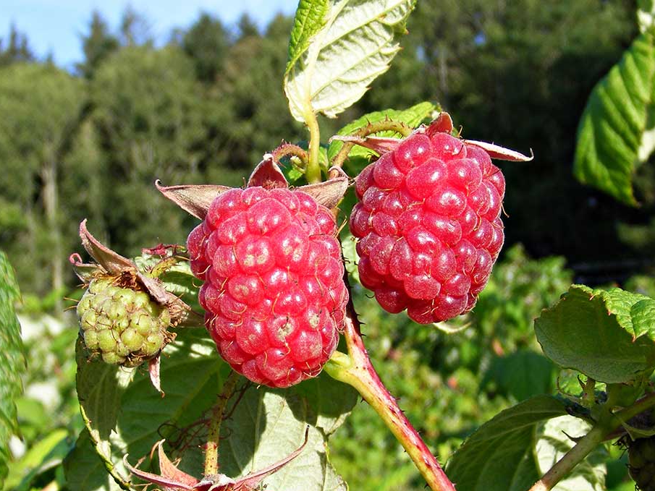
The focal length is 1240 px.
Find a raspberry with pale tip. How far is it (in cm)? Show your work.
Pixel: (271, 283)
Endpoints: (252, 187), (289, 385)
Apparent size = sqrt((289 - 252)**2 + (385 - 187)**2) = 201 px
Physical size ~ 2.4 cm
Depth = focal length * physical size / apparent size = 1240 * 2.4 / 201 = 14.8 cm
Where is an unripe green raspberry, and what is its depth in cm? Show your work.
Pixel: (121, 323)
Endpoints: (81, 298), (162, 348)
Apparent size = sqrt((162 - 81)**2 + (348 - 298)**2) = 95 px
Physical size ~ 1.2 cm
Depth = focal length * physical size / apparent size = 1240 * 1.2 / 95 = 15.7 cm
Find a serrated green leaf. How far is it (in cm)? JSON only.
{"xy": [520, 468], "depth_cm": 18.7}
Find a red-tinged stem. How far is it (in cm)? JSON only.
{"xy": [401, 428], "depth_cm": 14.9}
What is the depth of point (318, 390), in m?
0.171
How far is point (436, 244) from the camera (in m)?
0.155
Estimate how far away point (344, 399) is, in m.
0.170
